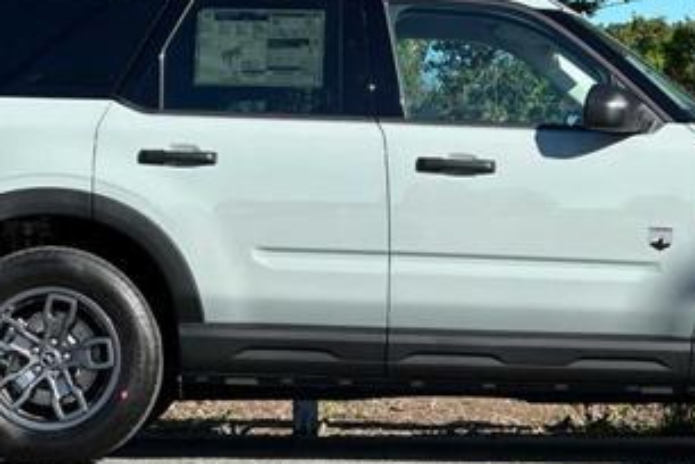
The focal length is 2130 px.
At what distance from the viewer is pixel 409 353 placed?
8494 mm

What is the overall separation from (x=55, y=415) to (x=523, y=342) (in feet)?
6.20

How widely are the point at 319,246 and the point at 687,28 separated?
16154mm

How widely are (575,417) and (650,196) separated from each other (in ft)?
9.77

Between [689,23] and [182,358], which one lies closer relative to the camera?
[182,358]

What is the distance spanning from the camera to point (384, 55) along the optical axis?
8.63 meters

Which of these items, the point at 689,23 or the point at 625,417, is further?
the point at 689,23

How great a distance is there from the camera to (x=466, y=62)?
28.9 feet

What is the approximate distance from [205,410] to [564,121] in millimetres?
3956

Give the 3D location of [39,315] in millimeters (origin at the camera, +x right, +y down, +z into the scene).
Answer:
(-1229, 331, 8593)

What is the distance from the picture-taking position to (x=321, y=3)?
8653 millimetres

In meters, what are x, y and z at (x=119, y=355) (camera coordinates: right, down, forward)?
(-0.90, 0.49, 8.49)

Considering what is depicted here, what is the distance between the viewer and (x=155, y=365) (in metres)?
8.50

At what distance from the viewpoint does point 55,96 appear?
8.60 metres

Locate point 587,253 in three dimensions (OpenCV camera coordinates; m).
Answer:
(0.95, 0.09, 8.42)

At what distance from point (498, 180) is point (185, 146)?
4.09 feet

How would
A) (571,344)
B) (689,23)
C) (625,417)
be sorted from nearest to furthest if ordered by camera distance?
1. (571,344)
2. (625,417)
3. (689,23)

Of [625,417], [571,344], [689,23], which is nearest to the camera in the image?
[571,344]

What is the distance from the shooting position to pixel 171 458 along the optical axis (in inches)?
355

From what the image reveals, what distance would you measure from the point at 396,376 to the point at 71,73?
1786 mm

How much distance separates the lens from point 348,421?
36.1 ft

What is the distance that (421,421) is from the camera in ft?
37.9
